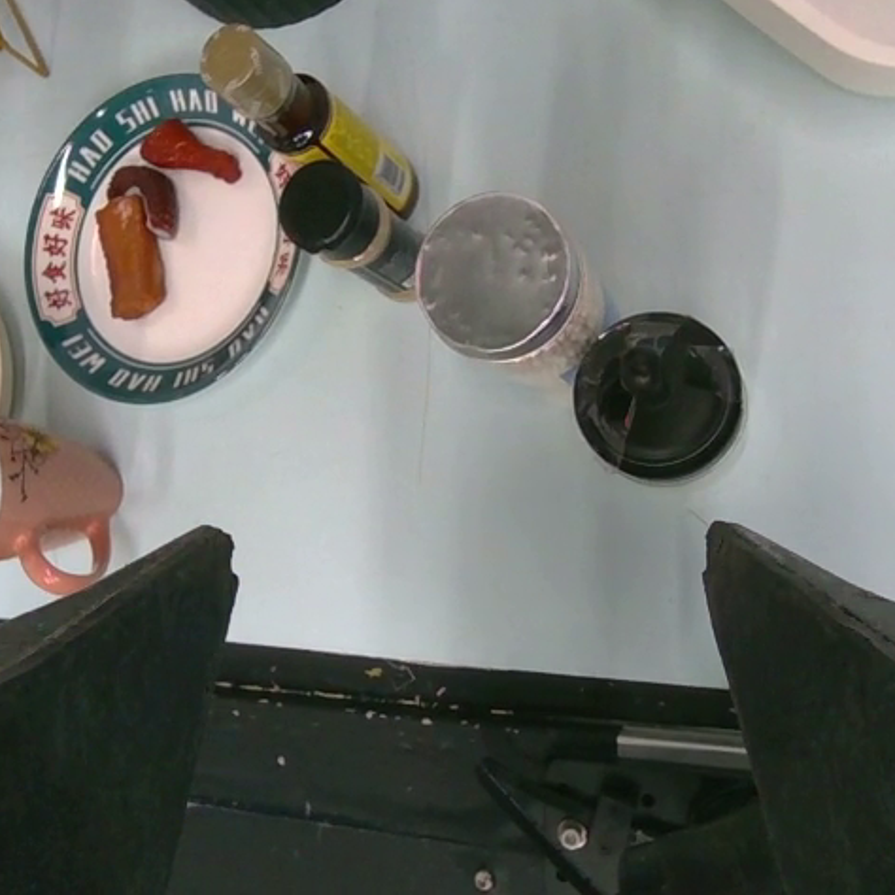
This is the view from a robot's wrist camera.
Q1. How far is the black-lidded jar at (659, 395) from the end of the gripper fingers?
A. 5.1 cm
B. 9.1 cm
C. 2.9 cm
D. 16.1 cm
A1. D

